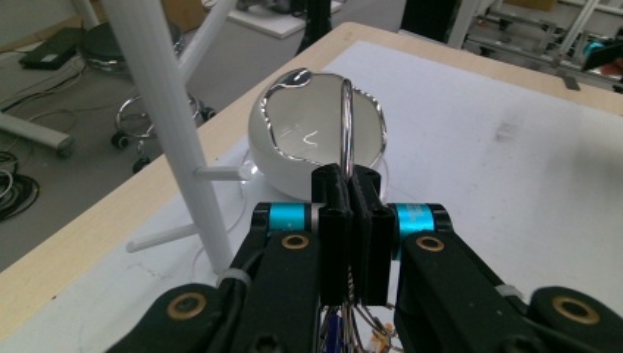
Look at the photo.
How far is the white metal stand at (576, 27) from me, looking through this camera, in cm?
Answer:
174.9 centimetres.
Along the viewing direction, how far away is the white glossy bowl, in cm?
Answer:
34.4 centimetres.
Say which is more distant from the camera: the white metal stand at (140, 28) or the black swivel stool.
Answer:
The black swivel stool.
